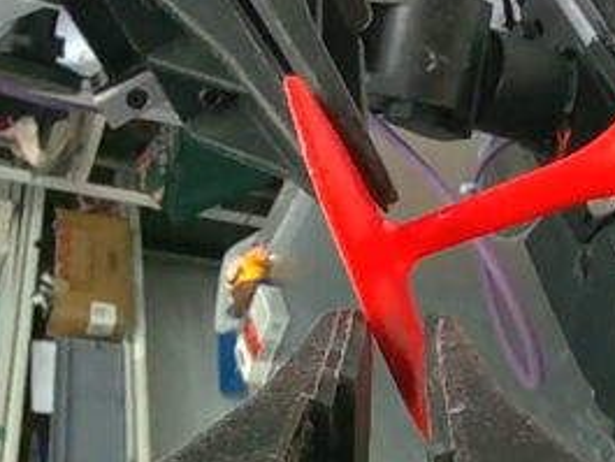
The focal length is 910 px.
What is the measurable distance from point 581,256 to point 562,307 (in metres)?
0.033

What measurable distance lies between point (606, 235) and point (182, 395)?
240.8 centimetres

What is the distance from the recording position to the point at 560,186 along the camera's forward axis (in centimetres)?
16.7

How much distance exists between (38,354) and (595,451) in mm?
2493

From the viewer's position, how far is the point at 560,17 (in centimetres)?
57.5

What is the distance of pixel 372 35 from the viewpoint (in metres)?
0.499

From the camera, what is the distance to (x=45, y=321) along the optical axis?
2555 millimetres

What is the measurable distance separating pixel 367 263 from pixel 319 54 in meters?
0.055

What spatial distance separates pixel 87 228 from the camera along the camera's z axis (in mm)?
2739

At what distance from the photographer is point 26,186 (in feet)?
9.112

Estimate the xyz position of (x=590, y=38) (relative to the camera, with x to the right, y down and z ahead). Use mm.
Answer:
(176, -120, 545)

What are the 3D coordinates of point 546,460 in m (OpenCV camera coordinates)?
(0.022, 0.021, 0.082)

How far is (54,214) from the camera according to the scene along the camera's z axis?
9.066 feet

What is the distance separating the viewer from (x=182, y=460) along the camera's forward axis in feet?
0.290

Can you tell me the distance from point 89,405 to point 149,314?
63.5 centimetres

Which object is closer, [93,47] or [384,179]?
[384,179]

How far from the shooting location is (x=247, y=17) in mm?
196

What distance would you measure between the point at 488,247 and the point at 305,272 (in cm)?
34.2

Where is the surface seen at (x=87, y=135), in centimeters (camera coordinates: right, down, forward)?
(-59.7, -26.3, 259.6)
